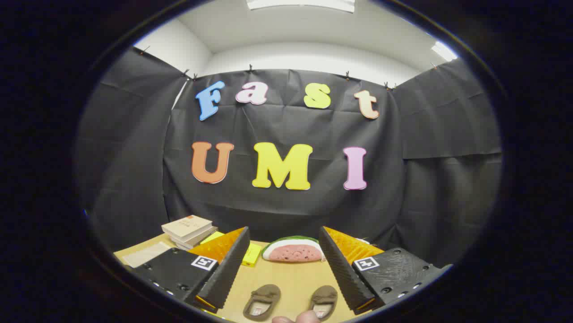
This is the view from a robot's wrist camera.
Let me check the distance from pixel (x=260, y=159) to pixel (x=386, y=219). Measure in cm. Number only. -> 100.9
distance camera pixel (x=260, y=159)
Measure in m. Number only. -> 0.859
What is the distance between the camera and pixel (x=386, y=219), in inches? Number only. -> 31.1
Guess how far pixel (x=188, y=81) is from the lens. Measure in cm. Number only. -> 84.1
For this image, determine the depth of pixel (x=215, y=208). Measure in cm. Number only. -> 81.0
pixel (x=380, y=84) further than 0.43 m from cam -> Yes.
